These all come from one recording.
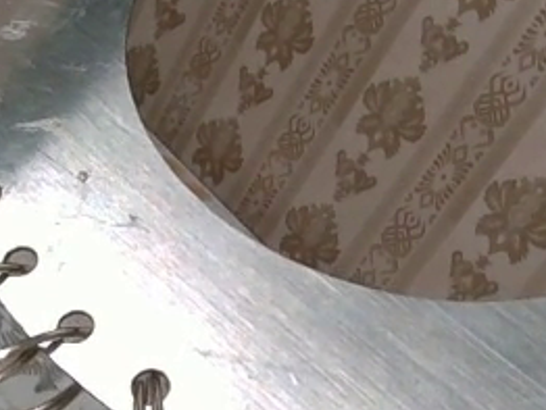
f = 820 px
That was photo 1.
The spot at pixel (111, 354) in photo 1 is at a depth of 8.9 cm.
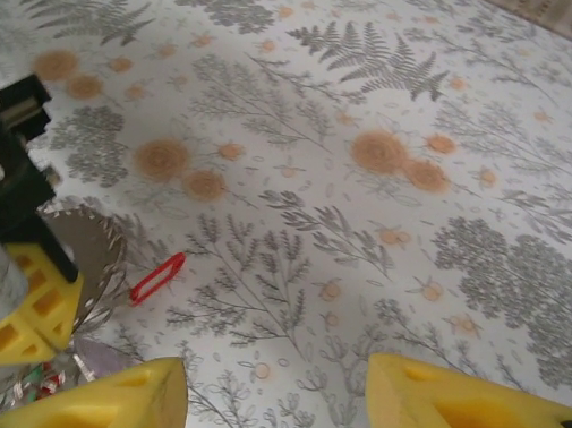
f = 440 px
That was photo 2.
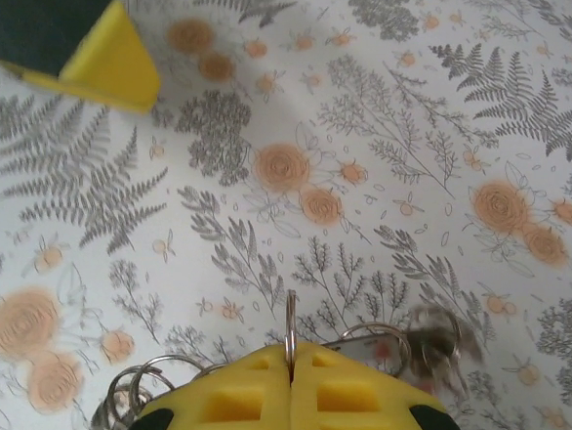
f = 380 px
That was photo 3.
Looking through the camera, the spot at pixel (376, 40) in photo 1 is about 73.4 cm away.
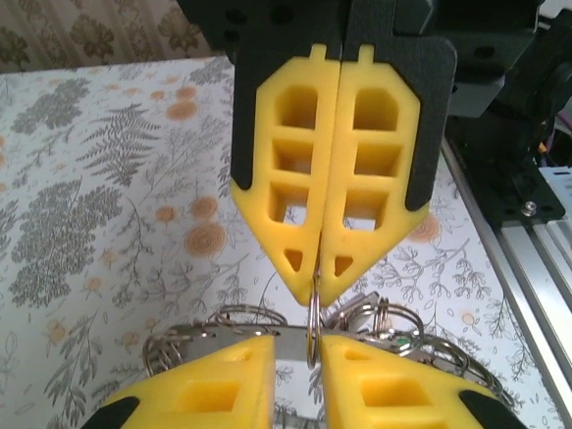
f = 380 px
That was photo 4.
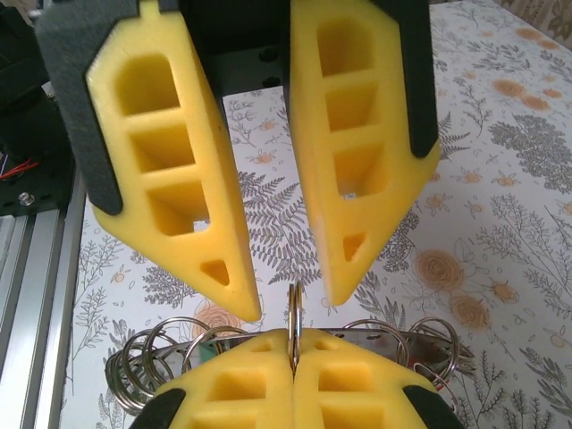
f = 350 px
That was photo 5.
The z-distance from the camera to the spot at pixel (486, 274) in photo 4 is 32.2 cm.
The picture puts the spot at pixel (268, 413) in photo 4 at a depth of 7.9 cm.
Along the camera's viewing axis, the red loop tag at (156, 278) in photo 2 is 28.7 cm out.
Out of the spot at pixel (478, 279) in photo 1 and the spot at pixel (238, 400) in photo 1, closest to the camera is the spot at pixel (238, 400) in photo 1.
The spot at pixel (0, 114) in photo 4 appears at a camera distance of 52.3 cm.
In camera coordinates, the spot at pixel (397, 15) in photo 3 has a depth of 36.4 cm.
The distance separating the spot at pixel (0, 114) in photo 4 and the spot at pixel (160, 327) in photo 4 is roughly 42.6 cm.
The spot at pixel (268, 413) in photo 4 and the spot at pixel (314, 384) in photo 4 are 21.5 cm apart.
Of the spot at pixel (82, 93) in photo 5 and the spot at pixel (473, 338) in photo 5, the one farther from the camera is the spot at pixel (473, 338) in photo 5.
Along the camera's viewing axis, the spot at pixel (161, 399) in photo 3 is 6.7 cm out.
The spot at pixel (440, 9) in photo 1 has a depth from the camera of 69.9 cm.
